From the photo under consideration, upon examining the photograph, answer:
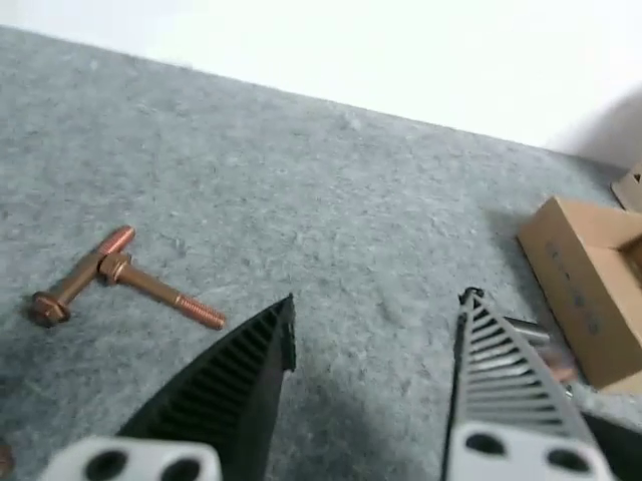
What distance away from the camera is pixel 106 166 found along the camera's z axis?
0.31 m

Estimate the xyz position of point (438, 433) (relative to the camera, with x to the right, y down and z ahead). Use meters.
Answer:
(0.068, 0.113, 0.265)

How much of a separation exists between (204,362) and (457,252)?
1.017 ft

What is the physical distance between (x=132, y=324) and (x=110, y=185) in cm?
10.5

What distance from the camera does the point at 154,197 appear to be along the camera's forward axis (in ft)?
1.01

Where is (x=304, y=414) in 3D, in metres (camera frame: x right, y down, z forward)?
(-0.009, 0.094, 0.245)

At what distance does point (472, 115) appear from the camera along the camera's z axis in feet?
1.66

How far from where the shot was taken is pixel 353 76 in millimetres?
446

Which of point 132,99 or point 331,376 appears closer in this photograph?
point 331,376

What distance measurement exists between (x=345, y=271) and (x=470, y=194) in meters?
0.19

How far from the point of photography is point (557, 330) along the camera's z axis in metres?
0.36

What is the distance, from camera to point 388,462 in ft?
0.80

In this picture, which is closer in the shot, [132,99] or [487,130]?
[132,99]

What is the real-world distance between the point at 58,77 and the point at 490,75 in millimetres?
398

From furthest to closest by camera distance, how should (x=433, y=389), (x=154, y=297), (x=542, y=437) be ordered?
1. (x=433, y=389)
2. (x=154, y=297)
3. (x=542, y=437)

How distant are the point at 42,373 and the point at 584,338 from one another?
0.35 metres

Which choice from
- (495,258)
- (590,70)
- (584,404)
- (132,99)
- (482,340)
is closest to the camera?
(482,340)

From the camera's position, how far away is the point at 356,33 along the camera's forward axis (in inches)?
16.30

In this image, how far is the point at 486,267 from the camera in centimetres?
37.7

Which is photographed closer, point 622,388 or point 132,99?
point 622,388

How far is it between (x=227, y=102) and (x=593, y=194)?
1.409ft

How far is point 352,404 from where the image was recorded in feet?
0.85

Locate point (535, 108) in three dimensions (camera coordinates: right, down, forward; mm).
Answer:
(241, -148, 512)
